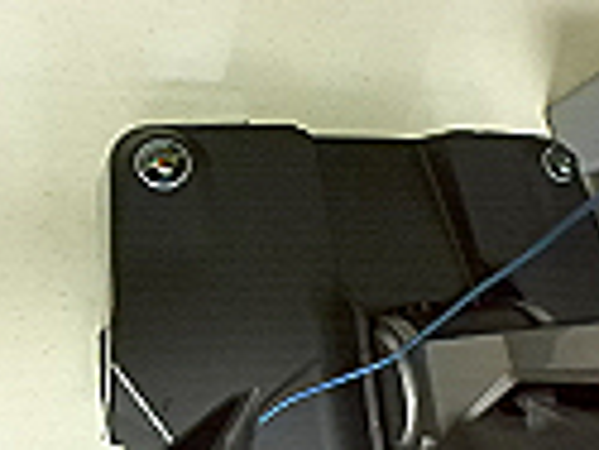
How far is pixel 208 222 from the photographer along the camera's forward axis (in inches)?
17.96

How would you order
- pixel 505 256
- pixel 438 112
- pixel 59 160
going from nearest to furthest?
pixel 505 256
pixel 59 160
pixel 438 112

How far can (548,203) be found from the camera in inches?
22.96

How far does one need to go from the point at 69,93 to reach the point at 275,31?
402 mm

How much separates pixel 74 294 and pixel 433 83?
0.822m

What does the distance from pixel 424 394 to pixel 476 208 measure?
0.287 meters

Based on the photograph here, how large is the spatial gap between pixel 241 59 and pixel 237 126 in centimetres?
40.8

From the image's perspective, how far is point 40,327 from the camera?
0.647 m

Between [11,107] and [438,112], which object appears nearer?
[11,107]

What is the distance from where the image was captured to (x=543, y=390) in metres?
0.269

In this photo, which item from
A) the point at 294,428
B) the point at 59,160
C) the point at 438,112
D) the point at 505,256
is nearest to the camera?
the point at 294,428

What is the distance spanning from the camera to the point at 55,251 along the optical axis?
67.7cm

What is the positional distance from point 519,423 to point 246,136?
376mm

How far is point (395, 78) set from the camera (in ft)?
3.084

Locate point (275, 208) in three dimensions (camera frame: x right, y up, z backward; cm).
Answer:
(-2.5, 1.8, -47.4)

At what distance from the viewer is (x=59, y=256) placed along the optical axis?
2.220 ft

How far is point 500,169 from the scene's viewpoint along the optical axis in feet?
1.900

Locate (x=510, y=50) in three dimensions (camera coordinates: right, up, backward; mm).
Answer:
(528, 439, -1064)

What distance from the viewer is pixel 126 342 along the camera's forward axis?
1.339ft

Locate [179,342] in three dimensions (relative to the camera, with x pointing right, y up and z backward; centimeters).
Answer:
(-11.2, -11.1, -41.6)

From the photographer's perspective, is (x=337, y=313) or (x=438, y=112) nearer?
(x=337, y=313)

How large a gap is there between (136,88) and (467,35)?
76.8cm

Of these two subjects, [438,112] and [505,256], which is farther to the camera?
[438,112]
